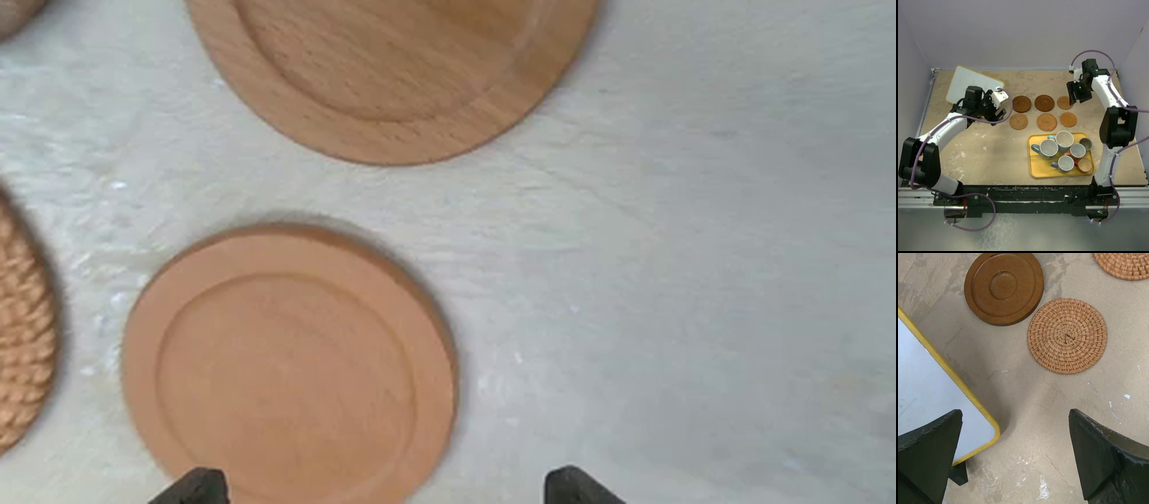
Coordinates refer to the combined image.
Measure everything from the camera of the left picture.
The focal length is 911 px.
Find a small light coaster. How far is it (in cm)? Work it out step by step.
Pixel: (291, 371)
Endpoints: (148, 282), (437, 465)
Apparent span = √((437 − 148)² + (465 − 282)²) = 342 px
True span ≈ 8.9 cm
Depth = focal length × true span / apparent span = 911 × 8.9 / 342 = 23.7 cm
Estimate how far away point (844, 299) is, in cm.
22.3
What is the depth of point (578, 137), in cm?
20.9
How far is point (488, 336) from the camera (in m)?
0.235
